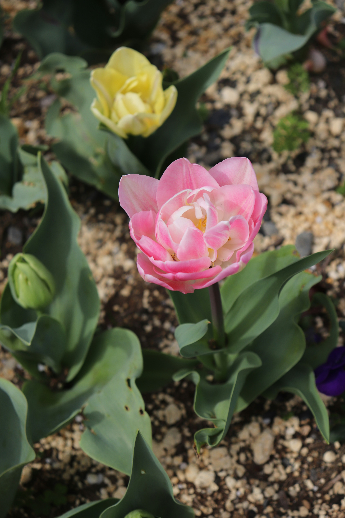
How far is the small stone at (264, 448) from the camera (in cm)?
104.0
